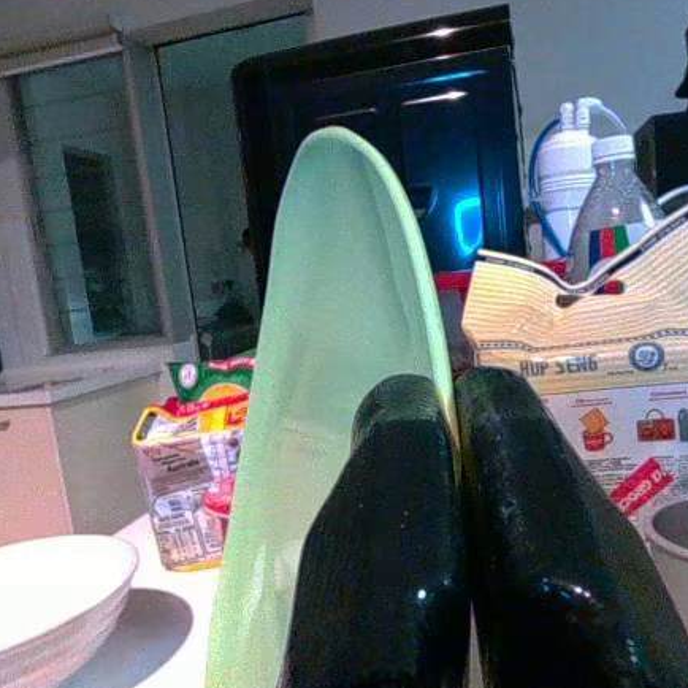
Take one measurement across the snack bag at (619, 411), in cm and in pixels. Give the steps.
Physical size ≈ 15.2 cm
Opposite edges: (591, 275), (640, 510)
Size in the image = √((640 − 591)² + (510 − 275)²) = 240 px
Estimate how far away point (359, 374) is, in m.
0.18
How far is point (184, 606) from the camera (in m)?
0.47
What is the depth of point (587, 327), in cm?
38.4
